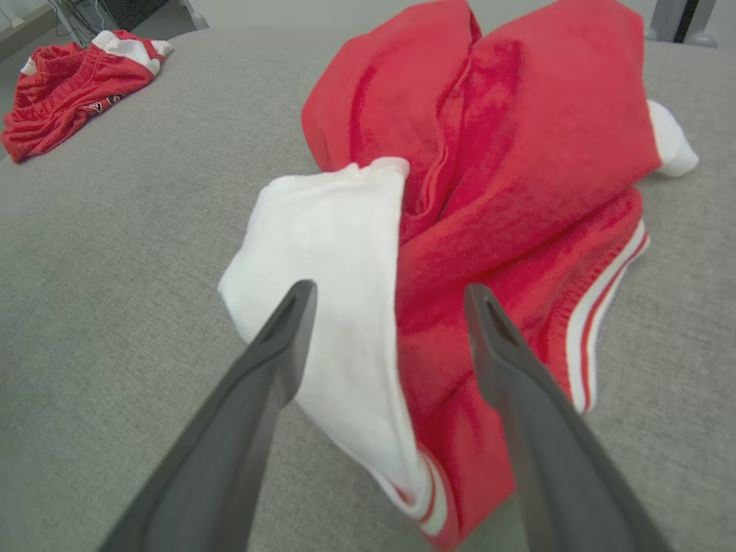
Of pixel (515, 235) and pixel (229, 67), the lower depth value goes to pixel (515, 235).
The segment joining pixel (529, 30) and pixel (172, 25) has a length of 218.8 centimeters.
Between pixel (172, 25) and pixel (529, 30), the one that comes first in depth is pixel (529, 30).
Of pixel (544, 174) and pixel (247, 40), the one sitting further away is pixel (247, 40).
